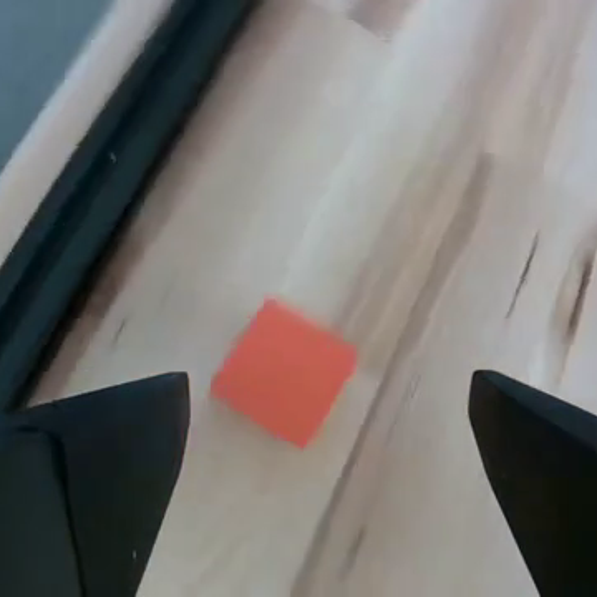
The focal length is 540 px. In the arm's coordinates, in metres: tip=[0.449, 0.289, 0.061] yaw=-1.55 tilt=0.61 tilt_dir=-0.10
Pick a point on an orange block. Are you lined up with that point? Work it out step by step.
Orange block: pixel (284, 372)
Spot straight below the gripper: (315, 405)
Error right in the image ≈ -0.008 m
Error up in the image ≈ 0.008 m
Image right, in the arm's axes = (cos(yaw), sin(yaw)) = (cos(-1.55), sin(-1.55)) = (0.021, -1.000)
Image up, in the arm's axes = (-sin(yaw), cos(yaw)) = (1.000, 0.021)
Move = error right × image right + error up × image up = -0.008 × (0.021, -1.000) + 0.008 × (1.000, 0.021) = (0.008, 0.008) m
New position = tip + move = (0.449, 0.289) + (0.008, 0.008) = (0.457, 0.297) m
Length of the move = √(0.008² + 0.008²) = 0.011 m
Lined up (within 0.02 m)? 0.011 < 0.02, so yes
